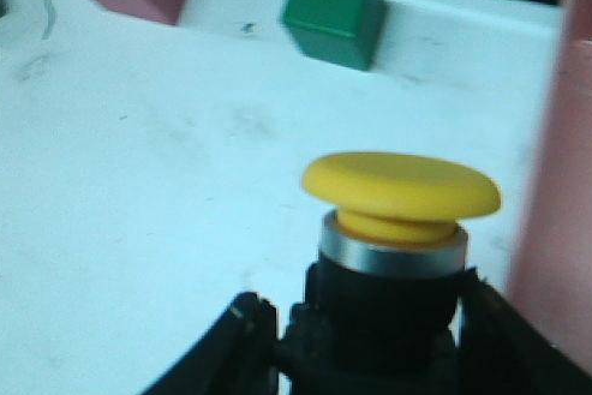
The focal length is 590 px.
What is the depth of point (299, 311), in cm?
11.0
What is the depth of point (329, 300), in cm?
10.5
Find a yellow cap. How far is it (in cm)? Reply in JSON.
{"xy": [396, 198], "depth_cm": 9.6}
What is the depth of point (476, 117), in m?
0.36
